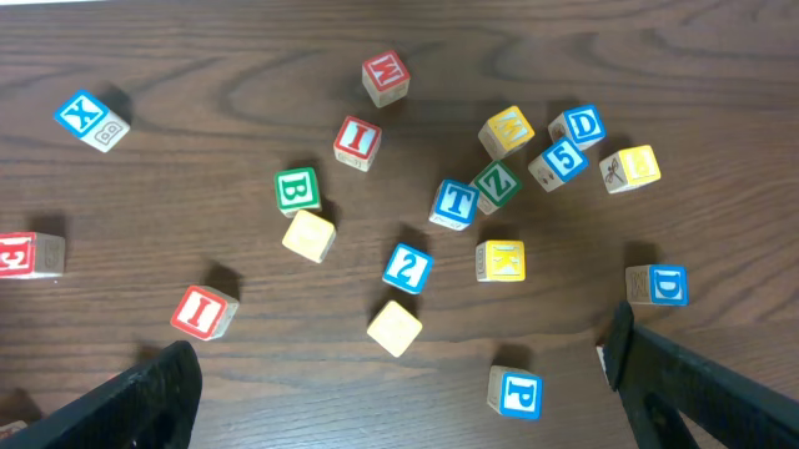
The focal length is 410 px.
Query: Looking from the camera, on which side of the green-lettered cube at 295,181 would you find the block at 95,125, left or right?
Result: Left
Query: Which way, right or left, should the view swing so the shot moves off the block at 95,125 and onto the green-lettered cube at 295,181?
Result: Right
